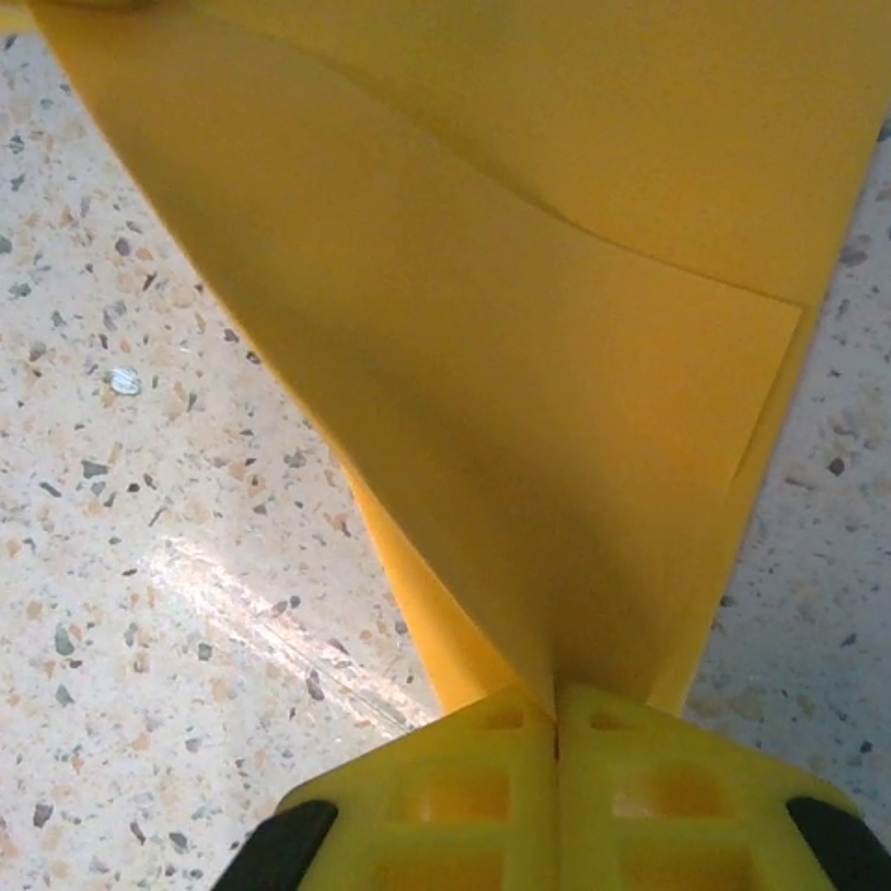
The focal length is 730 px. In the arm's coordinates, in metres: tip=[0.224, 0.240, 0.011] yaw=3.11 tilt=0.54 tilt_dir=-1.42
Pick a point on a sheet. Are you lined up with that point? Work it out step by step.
Sheet: pixel (565, 335)
Where the gripper would land: (561, 716)
Gap right in the image ≈ 0.001 m
Gap up in the image ≈ 0.050 m
Image right, in the arm's axes = (cos(yaw), sin(yaw)) = (cos(3.11), sin(3.11)) = (-1.000, 0.032)
Image up, in the arm's axes = (-sin(yaw), cos(yaw)) = (-0.032, -1.000)
Move = gap right × image right + gap up × image up = 0.001 × (-1.000, 0.032) + 0.050 × (-0.032, -1.000) = (-0.003, -0.050) m
Goal = tip + move = (0.224, 0.240) + (-0.003, -0.050) = (0.221, 0.190) m
Length of the move = √((-0.003)² + (-0.050)²) = 0.050 m
Lined up (within 0.02 m)? 0.050 ≥ 0.02, so no
